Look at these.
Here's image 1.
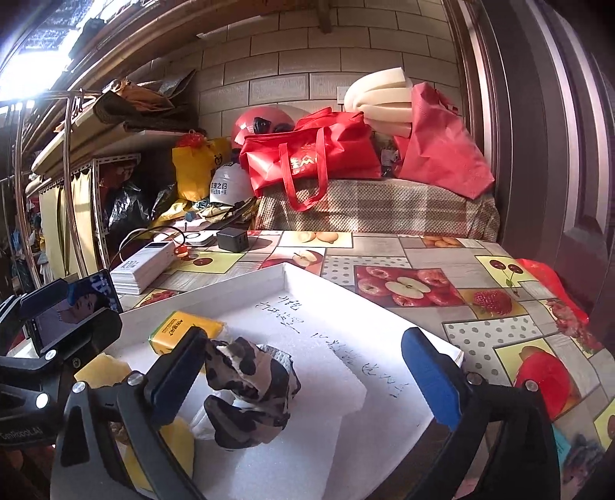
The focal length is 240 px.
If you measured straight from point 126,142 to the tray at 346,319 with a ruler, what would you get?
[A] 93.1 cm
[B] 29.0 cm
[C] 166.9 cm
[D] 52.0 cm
A
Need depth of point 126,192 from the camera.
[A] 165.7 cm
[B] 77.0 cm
B
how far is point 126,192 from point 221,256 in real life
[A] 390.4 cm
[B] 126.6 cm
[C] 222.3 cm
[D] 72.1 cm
D
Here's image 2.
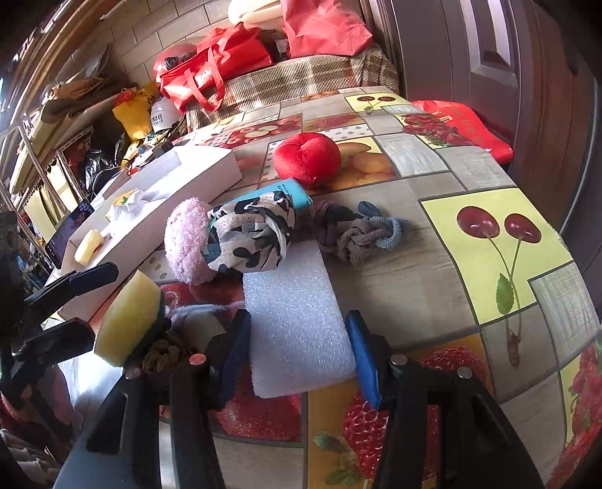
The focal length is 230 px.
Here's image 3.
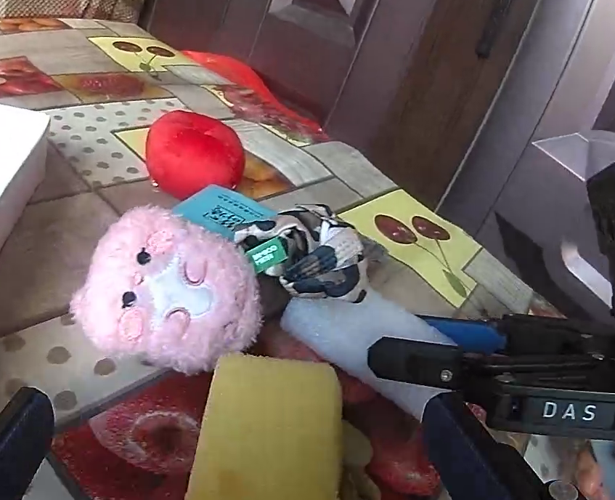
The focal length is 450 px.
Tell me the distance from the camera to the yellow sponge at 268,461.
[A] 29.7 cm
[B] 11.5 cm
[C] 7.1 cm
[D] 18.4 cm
B
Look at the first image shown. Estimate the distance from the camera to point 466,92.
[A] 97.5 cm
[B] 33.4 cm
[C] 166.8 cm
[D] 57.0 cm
D
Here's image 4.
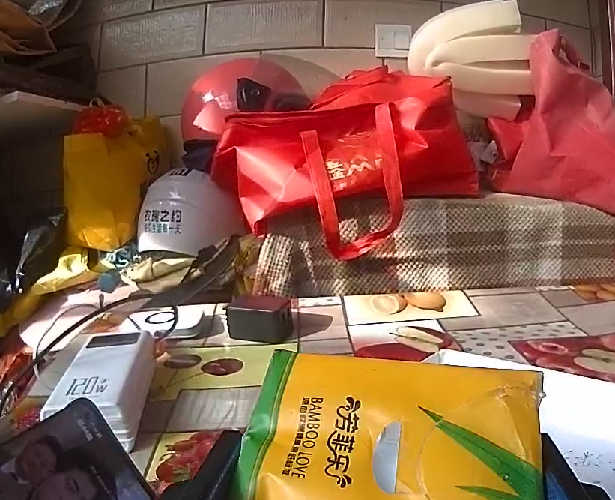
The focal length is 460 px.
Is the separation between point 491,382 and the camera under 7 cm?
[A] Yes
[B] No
B
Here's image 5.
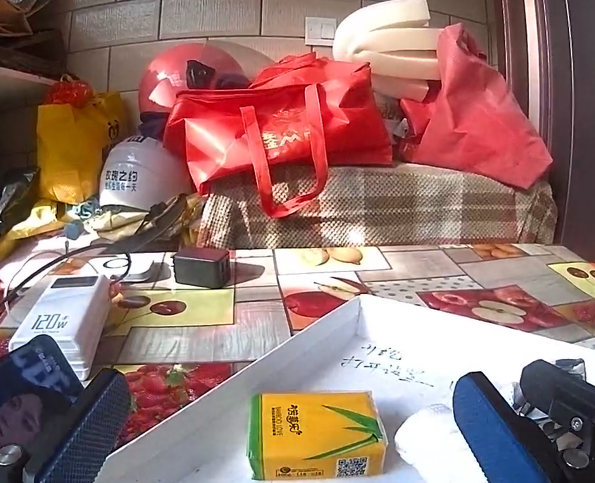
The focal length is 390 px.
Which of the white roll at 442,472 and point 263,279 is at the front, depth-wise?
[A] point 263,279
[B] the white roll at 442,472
B
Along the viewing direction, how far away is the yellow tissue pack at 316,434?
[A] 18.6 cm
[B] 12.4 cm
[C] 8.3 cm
A
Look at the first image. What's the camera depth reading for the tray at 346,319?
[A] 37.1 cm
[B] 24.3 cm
B
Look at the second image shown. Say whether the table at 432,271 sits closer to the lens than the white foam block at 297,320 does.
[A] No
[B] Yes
A
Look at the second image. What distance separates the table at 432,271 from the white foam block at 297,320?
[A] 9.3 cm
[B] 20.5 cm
A
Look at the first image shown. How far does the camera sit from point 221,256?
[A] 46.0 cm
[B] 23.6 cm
A
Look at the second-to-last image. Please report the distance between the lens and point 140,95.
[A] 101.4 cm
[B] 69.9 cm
A
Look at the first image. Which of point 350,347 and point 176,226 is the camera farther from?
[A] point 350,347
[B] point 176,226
B
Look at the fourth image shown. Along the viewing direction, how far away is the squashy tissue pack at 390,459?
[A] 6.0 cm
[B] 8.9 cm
B
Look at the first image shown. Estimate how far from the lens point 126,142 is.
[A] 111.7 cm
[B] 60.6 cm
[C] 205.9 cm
B
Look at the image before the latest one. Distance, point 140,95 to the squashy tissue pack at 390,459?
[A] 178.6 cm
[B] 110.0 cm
B
